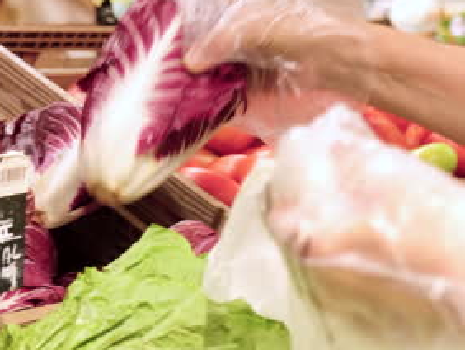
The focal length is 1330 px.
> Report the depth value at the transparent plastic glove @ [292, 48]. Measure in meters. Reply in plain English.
From where the picture was taken, the transparent plastic glove @ [292, 48] is about 1.187 m away.
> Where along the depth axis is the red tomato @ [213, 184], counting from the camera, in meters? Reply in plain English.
From the viewpoint of this photo, the red tomato @ [213, 184] is 1.543 m away.
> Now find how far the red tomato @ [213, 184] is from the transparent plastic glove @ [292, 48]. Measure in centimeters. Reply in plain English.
Measured in 3D, the distance from the transparent plastic glove @ [292, 48] to the red tomato @ [213, 184] is 38.1 cm.
